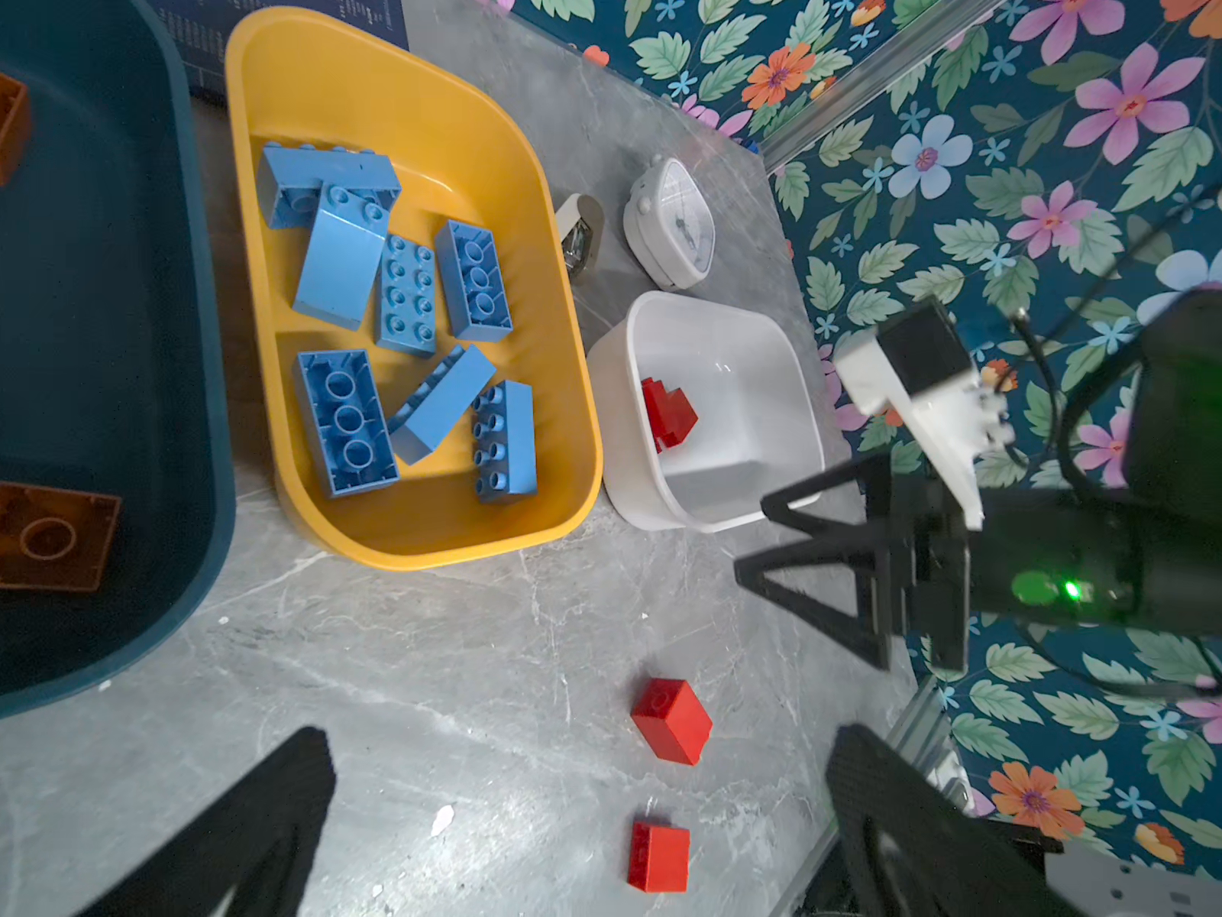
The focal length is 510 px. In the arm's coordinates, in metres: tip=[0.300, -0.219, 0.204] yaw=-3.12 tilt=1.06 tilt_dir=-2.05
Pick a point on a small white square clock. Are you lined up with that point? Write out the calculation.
Small white square clock: pixel (667, 222)
Where the gripper would land if lowered vertically: (322, 718)
Offset right in the picture ≈ 0.195 m
Offset up in the picture ≈ 0.360 m
Picture right, in the arm's axes = (cos(yaw), sin(yaw)) = (cos(-3.12), sin(-3.12)) = (-1.000, -0.022)
Picture up, in the arm's axes = (-sin(yaw), cos(yaw)) = (0.022, -1.000)
Move = offset right × picture right + offset up × picture up = 0.195 × (-1.000, -0.022) + 0.360 × (0.022, -1.000) = (-0.187, -0.364) m
Goal = tip + move = (0.300, -0.219) + (-0.187, -0.364) = (0.113, -0.583) m
Length of the move = √((-0.187)² + (-0.364)²) = 0.409 m
Lined up (within 0.02 m)? 0.409 ≥ 0.02, so no
